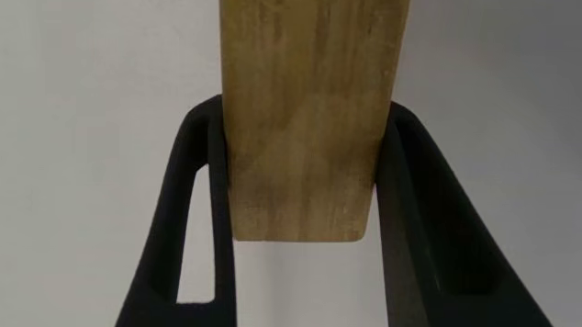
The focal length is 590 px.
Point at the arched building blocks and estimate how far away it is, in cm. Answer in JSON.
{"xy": [312, 80], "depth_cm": 10.0}
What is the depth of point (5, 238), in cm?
21.0
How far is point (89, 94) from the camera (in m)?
0.17
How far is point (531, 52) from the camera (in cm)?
13.8
